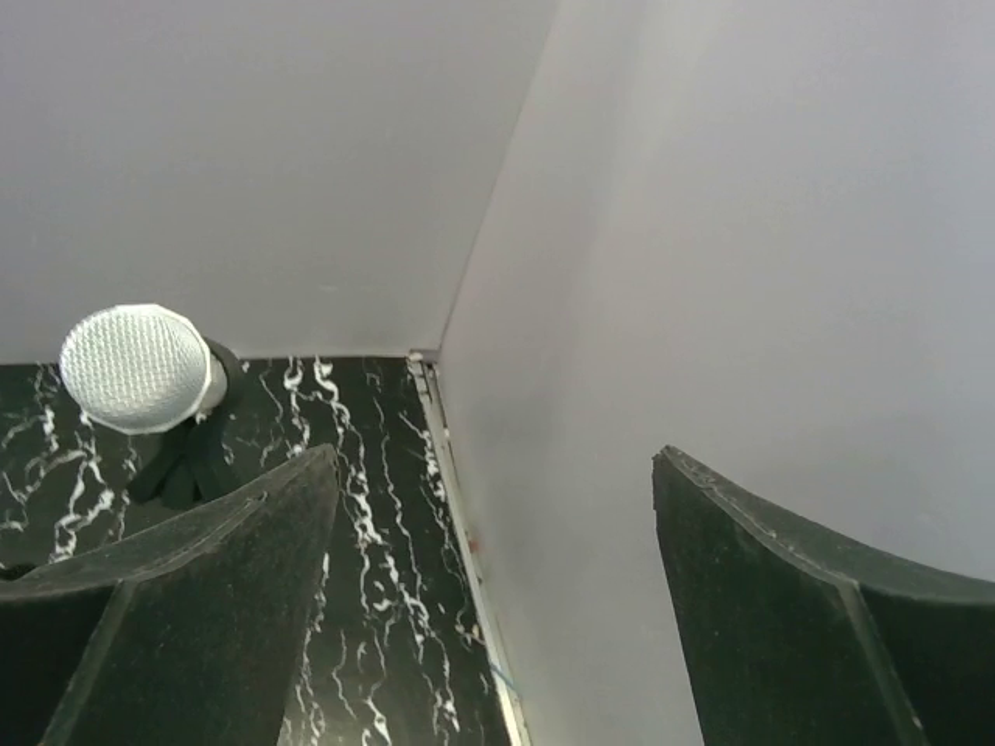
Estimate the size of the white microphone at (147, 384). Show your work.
Physical size ~ 4.8 cm
Opposite edges: (112, 308), (168, 430)
Size in pixels = sqrt((168 - 112)**2 + (430 - 308)**2) = 134 px
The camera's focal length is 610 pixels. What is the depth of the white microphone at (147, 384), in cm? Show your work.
Distance = focal length * physical size / size in pixels = 610 * 4.8 / 134 = 21.9 cm
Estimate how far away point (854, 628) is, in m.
0.064
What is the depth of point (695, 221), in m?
0.395
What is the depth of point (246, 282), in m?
0.695
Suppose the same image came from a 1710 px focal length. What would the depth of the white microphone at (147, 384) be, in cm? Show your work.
Distance = focal length * physical size / size in pixels = 1710 * 4.8 / 134 = 61.3 cm
